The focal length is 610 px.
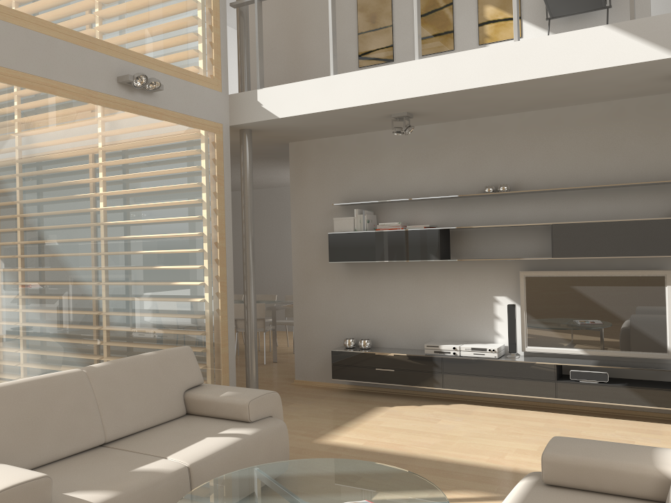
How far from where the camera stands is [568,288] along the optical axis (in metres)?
5.37

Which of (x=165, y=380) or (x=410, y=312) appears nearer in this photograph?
(x=165, y=380)

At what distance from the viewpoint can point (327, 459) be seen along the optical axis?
3.25m

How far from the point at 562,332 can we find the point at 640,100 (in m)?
2.09

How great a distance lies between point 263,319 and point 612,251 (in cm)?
459

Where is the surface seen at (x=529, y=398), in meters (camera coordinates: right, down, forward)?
(1.79, 1.35, 5.63)

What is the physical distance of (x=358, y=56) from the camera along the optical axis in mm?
6450

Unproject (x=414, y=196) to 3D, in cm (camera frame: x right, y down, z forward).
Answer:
(80, -55, 616)

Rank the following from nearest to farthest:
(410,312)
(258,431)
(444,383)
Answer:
(258,431)
(444,383)
(410,312)

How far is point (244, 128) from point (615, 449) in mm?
4508

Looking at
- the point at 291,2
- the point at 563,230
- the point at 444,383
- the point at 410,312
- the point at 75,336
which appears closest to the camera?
the point at 75,336

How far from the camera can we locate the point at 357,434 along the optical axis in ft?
16.1

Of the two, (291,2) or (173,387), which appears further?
(291,2)

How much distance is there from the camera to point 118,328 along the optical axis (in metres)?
4.70

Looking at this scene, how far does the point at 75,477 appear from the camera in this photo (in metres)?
2.94

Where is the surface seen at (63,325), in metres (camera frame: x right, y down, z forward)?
(-1.88, 0.52, 4.29)

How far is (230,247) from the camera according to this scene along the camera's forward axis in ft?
19.3

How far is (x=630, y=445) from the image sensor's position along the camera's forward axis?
2.69 meters

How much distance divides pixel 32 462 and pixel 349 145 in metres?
4.41

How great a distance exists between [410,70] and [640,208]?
2271 mm

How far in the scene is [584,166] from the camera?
5.37m

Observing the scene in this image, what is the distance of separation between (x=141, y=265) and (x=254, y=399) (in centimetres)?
171

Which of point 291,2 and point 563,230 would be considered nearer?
point 563,230
